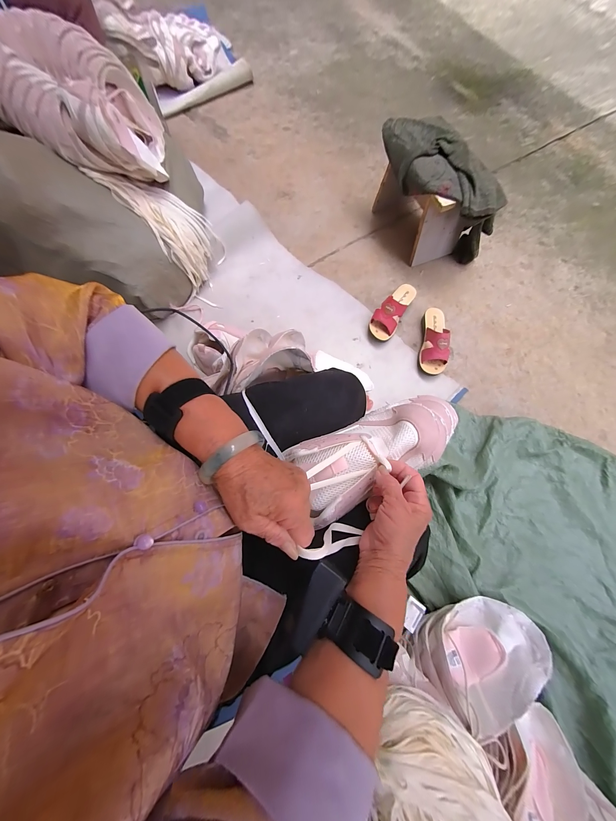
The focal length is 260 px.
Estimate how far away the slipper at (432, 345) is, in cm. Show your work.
Opposite edges: (439, 309), (431, 375)
Real size across the view: about 20.9 cm
Apparent size = sqrt((439 - 431)^2 + (375 - 309)^2) = 66 px
Distance = focal length * real size / apparent size = 260 * 20.9 / 66 = 82.3 cm
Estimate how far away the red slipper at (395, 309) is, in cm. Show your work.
Opposite edges: (408, 284), (376, 339)
Real size across the view: about 20.6 cm
Apparent size = sqrt((408 - 376)^2 + (339 - 284)^2) = 64 px
Distance = focal length * real size / apparent size = 260 * 20.6 / 64 = 83.7 cm
